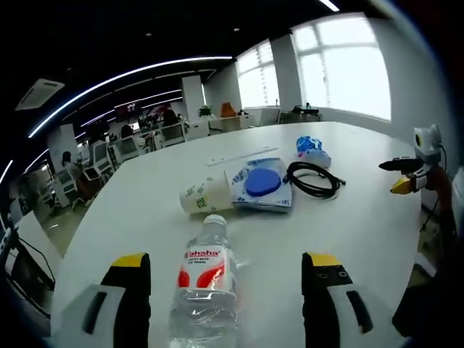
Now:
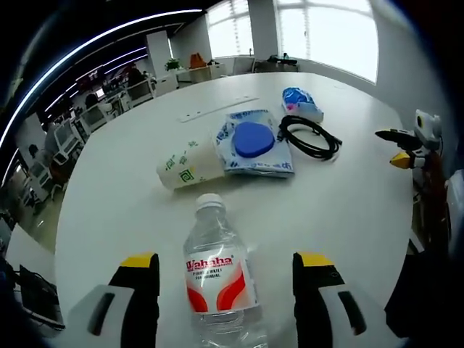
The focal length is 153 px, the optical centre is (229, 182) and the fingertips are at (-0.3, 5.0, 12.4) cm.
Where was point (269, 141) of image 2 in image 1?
[275, 183]
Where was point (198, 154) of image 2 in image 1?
[212, 187]
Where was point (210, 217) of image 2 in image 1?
[211, 231]
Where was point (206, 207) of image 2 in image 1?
[209, 223]
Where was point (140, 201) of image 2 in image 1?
[160, 219]
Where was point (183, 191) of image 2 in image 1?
[196, 217]
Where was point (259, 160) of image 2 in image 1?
[264, 198]
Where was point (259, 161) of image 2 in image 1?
[264, 198]
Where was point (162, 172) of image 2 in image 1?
[183, 198]
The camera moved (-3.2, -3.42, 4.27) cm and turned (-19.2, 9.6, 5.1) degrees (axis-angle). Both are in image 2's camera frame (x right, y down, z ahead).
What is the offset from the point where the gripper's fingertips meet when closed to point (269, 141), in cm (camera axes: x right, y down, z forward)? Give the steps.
Same point in image 1: (275, 183)
Lens distortion: small
Without the rotation = (275, 183) rotated by (19.2, -9.6, -5.1) degrees = (247, 128)
Shift in x = 247 - 269 = -22 px
Pixels from centre = 247 - 229 = 18 px
Depth = (focal length * move right - pixels from centre * move ahead) / shift = (153 * (-3.2) - 18 * 4.27) / (-22) = (-489.6 - 76.86) / (-22) = -566.46 / (-22) = 25.7 cm
Right of the camera: about 7.2 cm
Down from the camera: about -7.2 cm
From the fingertips = (right, down, depth) - fingertips = (7.2, -7.2, 25.7) - (-0.3, 5.0, 12.4) = (7.5, -12.2, 13.3) cm
Between the fingers? no
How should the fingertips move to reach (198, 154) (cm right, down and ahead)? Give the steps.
Same point in image 1: (212, 187)
Lens distortion: small
Without the rotation = (212, 187) rotated by (19.2, -9.6, -5.1) degrees = (182, 136)
Shift in y = 136 - 154 = -18 px
Pixels from centre = 136 - 182 = -46 px
Depth = (focal length * move down - pixels from centre * move ahead) / shift = (153 * (-3.42) - (-46) * 4.27) / (-18) = (-523.26 - (-196.42)) / (-18) = -326.84 / (-18) = 18.2 cm
Right of the camera = (x - centre x) * depth / focal length = (198 - 229) * 18.2 / 153 = -3.7 cm
Down from the camera = (y - centre y) * depth / focal length = (154 - 182) * 18.2 / 153 = -3.3 cm
From the fingertips = (right, down, depth) - fingertips = (-3.7, -3.3, 18.2) - (-0.3, 5.0, 12.4) = (-3.4, -8.3, 5.8) cm
Between the fingers? no
